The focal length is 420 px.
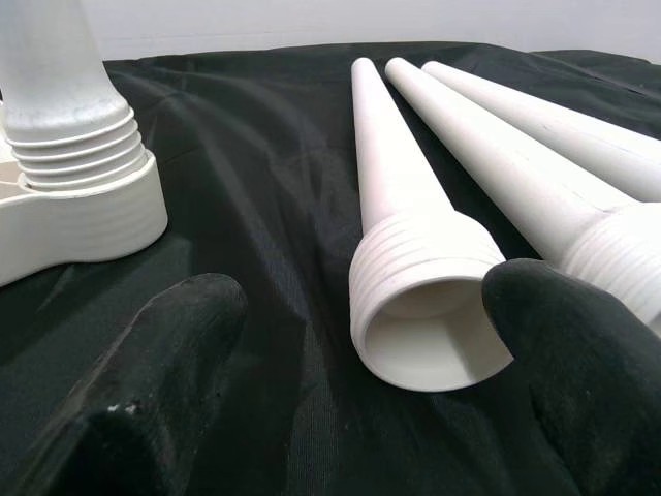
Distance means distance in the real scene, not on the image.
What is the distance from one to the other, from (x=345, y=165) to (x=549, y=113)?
12.8 centimetres

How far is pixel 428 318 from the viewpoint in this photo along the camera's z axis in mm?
141

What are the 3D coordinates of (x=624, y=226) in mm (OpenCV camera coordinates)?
(86, -4, 121)

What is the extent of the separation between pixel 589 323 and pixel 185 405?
0.066 m

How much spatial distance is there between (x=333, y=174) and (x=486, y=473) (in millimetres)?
187

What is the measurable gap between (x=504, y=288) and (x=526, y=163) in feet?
0.373

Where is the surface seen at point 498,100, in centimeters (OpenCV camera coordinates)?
(11.7, -9.8, 29.3)

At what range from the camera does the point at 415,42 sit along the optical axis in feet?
1.767

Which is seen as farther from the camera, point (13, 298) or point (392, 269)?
point (13, 298)

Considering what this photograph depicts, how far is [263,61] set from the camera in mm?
488

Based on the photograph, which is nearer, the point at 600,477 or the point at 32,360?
the point at 600,477

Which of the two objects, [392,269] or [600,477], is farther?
[392,269]

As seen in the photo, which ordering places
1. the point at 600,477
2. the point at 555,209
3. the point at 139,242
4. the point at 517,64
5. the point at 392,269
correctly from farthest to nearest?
1. the point at 517,64
2. the point at 139,242
3. the point at 555,209
4. the point at 392,269
5. the point at 600,477

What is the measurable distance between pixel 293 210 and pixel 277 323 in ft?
0.282

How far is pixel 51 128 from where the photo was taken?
0.539ft

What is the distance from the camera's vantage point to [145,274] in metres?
0.193

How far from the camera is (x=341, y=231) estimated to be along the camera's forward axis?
0.703 ft

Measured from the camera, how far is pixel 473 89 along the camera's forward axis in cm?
32.1

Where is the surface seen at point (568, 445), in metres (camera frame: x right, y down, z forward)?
(0.039, 0.034, 0.068)

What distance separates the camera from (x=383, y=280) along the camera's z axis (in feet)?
0.358

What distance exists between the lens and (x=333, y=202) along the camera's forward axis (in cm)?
23.7

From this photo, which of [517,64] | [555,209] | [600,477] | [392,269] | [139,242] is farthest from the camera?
[517,64]

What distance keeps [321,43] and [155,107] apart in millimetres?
265
